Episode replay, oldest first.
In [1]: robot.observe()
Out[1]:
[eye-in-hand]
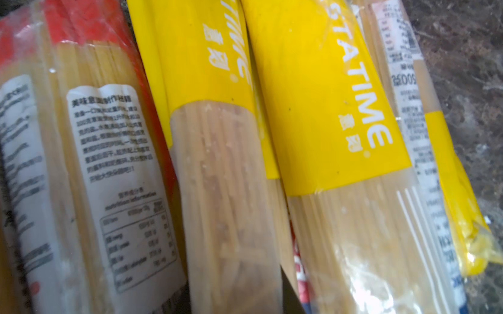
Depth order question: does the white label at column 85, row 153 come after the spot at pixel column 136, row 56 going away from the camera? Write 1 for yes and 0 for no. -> 0
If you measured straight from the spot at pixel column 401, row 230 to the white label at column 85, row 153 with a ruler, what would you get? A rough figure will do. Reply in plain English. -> A string stretched from the spot at pixel column 401, row 230 to the white label at column 85, row 153 would measure 17 cm.
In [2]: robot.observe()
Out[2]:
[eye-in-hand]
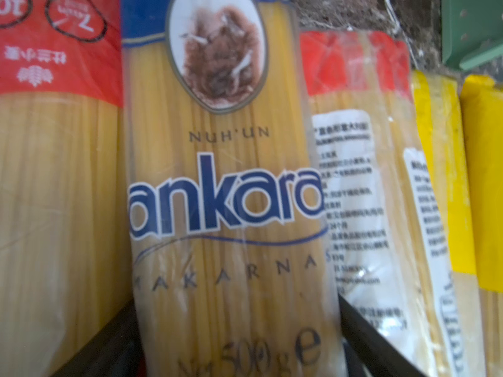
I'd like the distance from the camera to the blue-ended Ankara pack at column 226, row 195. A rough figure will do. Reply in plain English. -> In camera coordinates, the blue-ended Ankara pack at column 226, row 195 has a depth of 7 cm.
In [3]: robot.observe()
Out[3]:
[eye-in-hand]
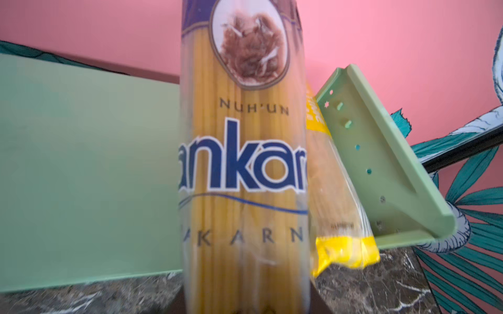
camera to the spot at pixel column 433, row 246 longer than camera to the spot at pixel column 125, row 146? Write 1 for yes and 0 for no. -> 1
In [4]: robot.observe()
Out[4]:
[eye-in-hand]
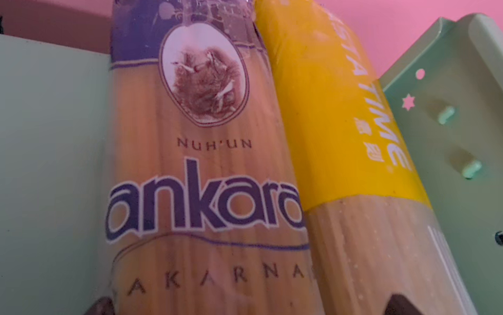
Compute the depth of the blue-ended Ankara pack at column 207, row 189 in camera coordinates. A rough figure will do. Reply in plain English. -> Relative to the camera, the blue-ended Ankara pack at column 207, row 189 sits at a depth of 12 cm.
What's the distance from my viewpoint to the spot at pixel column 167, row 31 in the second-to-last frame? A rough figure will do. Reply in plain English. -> From the lens, the spot at pixel column 167, row 31 in the second-to-last frame is about 28 cm away.
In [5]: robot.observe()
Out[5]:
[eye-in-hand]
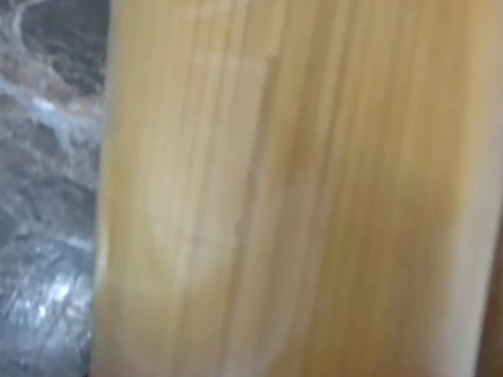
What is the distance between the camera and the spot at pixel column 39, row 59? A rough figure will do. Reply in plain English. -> The distance from the camera to the spot at pixel column 39, row 59 is 9 cm.
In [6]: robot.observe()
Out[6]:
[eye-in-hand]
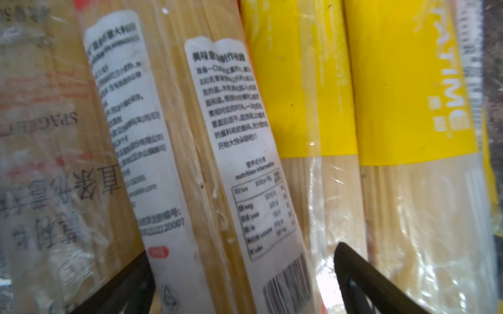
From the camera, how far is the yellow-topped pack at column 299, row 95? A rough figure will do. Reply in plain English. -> The yellow-topped pack at column 299, row 95 appears at a camera distance of 12 cm.
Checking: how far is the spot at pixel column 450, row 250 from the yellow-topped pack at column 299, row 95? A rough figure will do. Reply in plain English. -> Taking depth into account, the spot at pixel column 450, row 250 and the yellow-topped pack at column 299, row 95 are 13 cm apart.
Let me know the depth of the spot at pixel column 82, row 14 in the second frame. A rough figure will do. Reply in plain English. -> Along the camera's viewing axis, the spot at pixel column 82, row 14 in the second frame is 8 cm out.
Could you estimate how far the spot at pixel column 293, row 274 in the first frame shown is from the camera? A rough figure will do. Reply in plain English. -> The spot at pixel column 293, row 274 in the first frame shown appears at a camera distance of 13 cm.
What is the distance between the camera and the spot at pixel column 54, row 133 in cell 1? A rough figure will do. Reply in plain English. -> The depth of the spot at pixel column 54, row 133 in cell 1 is 9 cm.
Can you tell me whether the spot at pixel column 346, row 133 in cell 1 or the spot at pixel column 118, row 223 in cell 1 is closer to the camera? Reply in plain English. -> Between the spot at pixel column 346, row 133 in cell 1 and the spot at pixel column 118, row 223 in cell 1, the one that comes first in depth is the spot at pixel column 118, row 223 in cell 1.
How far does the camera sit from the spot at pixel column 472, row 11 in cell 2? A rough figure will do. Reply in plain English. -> The camera sees the spot at pixel column 472, row 11 in cell 2 at a depth of 24 cm.
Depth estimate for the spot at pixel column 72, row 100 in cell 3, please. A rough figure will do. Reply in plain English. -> Relative to the camera, the spot at pixel column 72, row 100 in cell 3 sits at a depth of 18 cm.
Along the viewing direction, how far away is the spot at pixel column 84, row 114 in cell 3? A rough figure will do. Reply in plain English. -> The distance from the camera to the spot at pixel column 84, row 114 in cell 3 is 18 cm.
